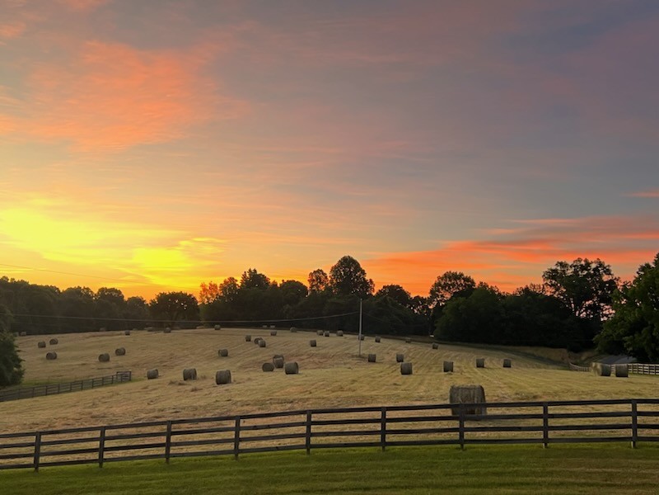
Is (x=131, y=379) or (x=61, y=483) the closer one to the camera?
(x=61, y=483)

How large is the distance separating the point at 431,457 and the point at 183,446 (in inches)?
395

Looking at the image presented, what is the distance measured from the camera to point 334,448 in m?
20.3

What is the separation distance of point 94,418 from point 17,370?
30.6 m

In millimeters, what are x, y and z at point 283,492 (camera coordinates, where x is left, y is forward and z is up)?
(1233, 16297, -6585)

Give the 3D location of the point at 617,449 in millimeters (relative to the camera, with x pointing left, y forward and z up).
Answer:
(-8745, 18359, -6118)

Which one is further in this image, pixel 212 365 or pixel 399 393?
pixel 212 365

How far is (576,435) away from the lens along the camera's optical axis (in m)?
21.3

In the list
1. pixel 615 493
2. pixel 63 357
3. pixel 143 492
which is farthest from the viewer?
pixel 63 357

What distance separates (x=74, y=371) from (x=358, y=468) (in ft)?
177

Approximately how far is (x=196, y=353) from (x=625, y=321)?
5422 cm

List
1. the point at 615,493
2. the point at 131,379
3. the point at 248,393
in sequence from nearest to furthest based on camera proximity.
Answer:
the point at 615,493 → the point at 248,393 → the point at 131,379

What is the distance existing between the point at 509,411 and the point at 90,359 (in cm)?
5581

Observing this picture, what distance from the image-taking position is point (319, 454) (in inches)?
773

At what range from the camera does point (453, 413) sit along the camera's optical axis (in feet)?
87.4

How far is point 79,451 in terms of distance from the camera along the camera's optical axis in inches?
826

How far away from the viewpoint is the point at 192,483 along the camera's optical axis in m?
17.6

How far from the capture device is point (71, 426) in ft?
107

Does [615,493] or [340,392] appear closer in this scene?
[615,493]

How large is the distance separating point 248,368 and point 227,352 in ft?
39.9

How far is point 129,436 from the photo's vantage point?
20562mm

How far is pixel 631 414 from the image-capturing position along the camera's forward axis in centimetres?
1858

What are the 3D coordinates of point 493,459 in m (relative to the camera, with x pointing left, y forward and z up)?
(-4.82, 17.72, -6.22)
